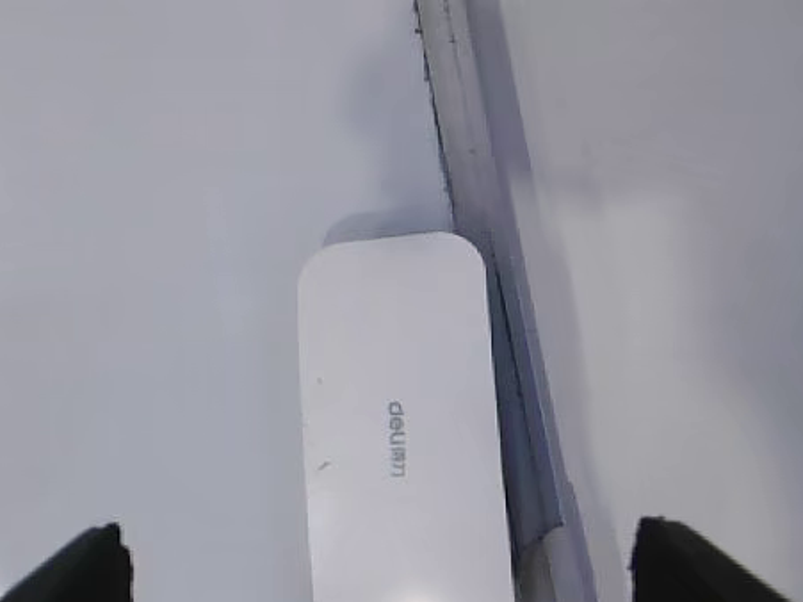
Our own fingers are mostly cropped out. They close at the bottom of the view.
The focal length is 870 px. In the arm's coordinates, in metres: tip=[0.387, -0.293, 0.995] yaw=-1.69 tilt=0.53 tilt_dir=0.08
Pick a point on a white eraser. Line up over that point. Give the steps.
White eraser: pixel (397, 446)
Where the gripper would land: (424, 521)
Error right in the image ~ -0.009 m
Error up in the image ~ 0.023 m
Image right, in the arm's axes = (cos(yaw), sin(yaw)) = (cos(-1.69), sin(-1.69)) = (-0.119, -0.993)
Image up, in the arm's axes = (-sin(yaw), cos(yaw)) = (0.993, -0.119)
Move = error right * image right + error up * image up = -0.009 * (-0.119, -0.993) + 0.023 * (0.993, -0.119) = (0.024, 0.006) m
New position = tip + move = (0.387, -0.293) + (0.024, 0.006) = (0.411, -0.287) m
Distance to move = sqrt(0.024**2 + 0.006**2) = 0.025 m
Lined up before the move (within 0.02 m)? 0.025 >= 0.02, so no
